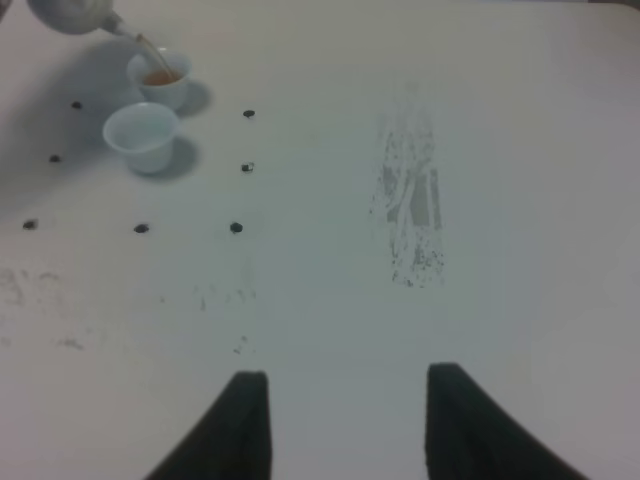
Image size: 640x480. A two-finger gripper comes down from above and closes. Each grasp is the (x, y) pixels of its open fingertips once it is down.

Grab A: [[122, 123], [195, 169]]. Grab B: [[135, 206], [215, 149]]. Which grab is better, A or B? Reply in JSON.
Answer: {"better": "A", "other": "slips"}

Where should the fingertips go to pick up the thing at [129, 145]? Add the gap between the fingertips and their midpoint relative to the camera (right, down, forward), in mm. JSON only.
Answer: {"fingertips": [[99, 164], [196, 140]], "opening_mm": 80, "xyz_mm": [-145, -74, 509]}

